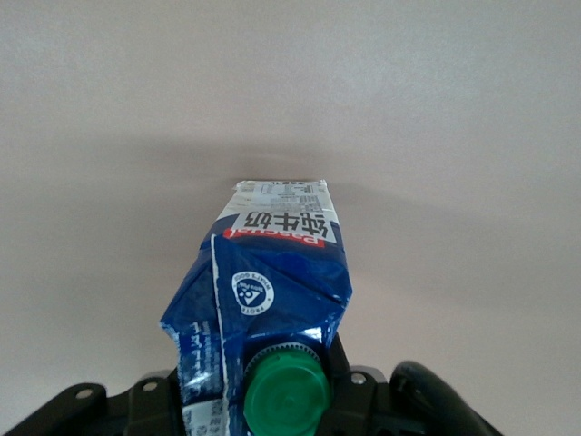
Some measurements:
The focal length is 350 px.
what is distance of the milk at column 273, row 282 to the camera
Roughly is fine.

14 centimeters

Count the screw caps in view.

one cap

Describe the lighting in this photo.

dim and soft

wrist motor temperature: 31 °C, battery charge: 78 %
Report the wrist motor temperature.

31 °C

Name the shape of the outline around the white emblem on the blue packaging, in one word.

circle

